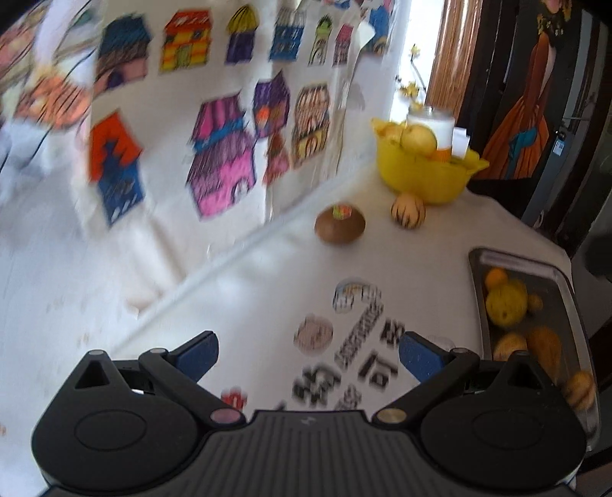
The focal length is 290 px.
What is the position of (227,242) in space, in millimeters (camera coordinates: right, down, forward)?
(-83, -22, 282)

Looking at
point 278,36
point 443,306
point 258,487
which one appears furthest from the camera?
point 443,306

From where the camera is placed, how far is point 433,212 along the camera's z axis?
0.446m

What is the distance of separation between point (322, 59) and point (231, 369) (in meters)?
0.347

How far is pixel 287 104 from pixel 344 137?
17.4 cm

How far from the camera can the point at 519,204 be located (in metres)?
1.111

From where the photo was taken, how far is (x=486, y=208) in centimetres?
48.4

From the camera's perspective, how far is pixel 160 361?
8.2 cm

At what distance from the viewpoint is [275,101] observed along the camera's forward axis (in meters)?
0.248

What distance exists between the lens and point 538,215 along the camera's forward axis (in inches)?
58.29

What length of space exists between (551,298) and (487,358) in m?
0.197

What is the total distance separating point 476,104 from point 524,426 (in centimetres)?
81.8

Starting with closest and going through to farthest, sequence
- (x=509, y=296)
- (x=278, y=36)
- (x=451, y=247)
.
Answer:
(x=278, y=36) → (x=509, y=296) → (x=451, y=247)

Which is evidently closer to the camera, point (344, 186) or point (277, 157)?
point (277, 157)

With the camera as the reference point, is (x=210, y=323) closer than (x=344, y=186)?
Yes

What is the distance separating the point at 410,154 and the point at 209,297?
336mm

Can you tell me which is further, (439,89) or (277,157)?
(439,89)

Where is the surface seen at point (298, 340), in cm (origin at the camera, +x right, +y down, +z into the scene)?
(-0.9, 7.2, 26.1)

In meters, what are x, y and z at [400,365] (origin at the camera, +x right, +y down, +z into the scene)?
(0.088, 0.097, 0.248)

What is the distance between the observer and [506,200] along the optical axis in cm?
100.7

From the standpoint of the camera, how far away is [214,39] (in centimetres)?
15.2

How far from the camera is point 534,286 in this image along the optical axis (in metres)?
0.329

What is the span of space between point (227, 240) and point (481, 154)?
0.832 m
